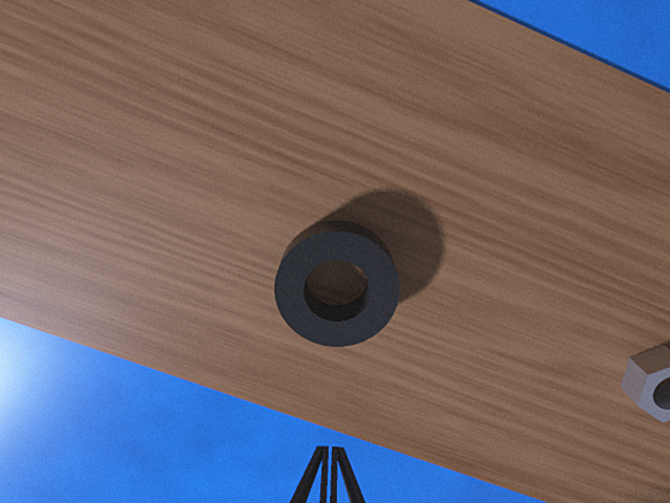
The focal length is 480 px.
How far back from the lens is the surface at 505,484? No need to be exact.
~11 inches
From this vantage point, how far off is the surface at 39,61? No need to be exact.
~9 inches
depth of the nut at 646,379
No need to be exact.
~10 inches
